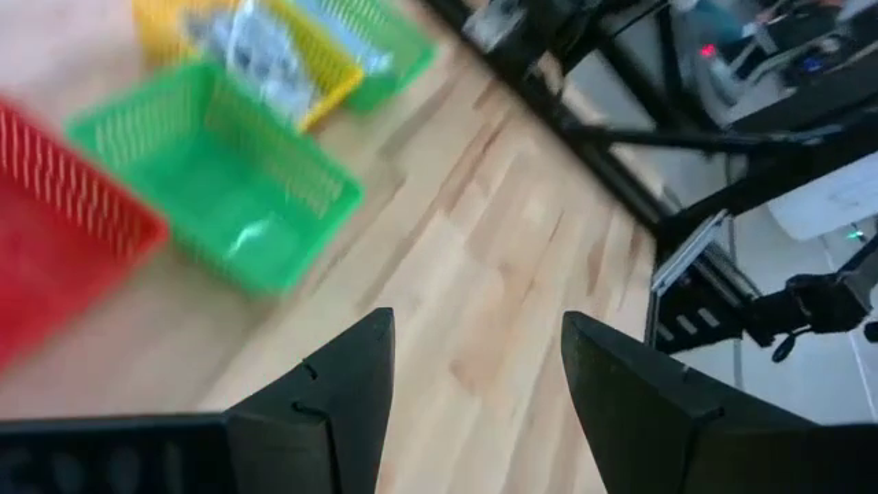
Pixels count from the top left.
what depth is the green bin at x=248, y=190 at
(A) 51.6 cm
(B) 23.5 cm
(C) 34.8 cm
(C) 34.8 cm
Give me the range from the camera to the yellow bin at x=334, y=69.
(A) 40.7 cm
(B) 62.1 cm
(A) 40.7 cm
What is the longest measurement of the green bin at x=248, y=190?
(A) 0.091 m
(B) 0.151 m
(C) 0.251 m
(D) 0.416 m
(B) 0.151 m
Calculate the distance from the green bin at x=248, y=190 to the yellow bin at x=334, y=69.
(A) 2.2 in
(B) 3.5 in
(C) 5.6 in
(C) 5.6 in
